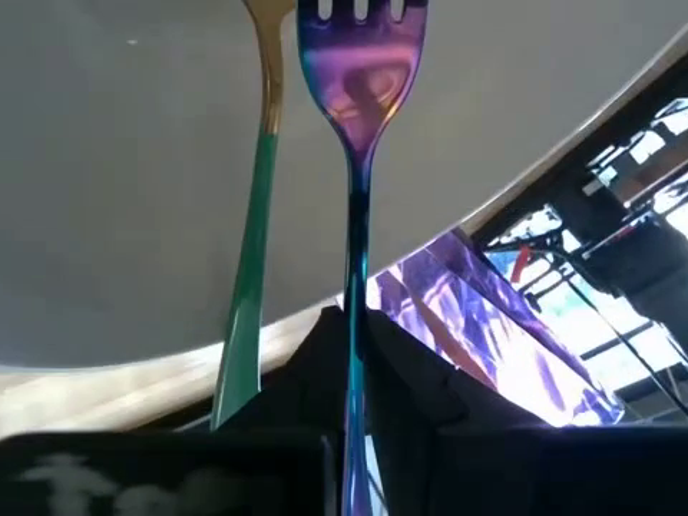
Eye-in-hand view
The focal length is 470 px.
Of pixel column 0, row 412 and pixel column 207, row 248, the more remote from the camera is pixel column 0, row 412.
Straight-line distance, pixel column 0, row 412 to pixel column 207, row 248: 24 centimetres.
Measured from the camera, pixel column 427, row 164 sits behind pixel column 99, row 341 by 5 centimetres.
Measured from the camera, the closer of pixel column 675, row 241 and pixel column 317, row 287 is pixel column 317, row 287.
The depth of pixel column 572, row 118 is 12 centimetres.
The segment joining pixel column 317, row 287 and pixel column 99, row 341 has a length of 6 centimetres.
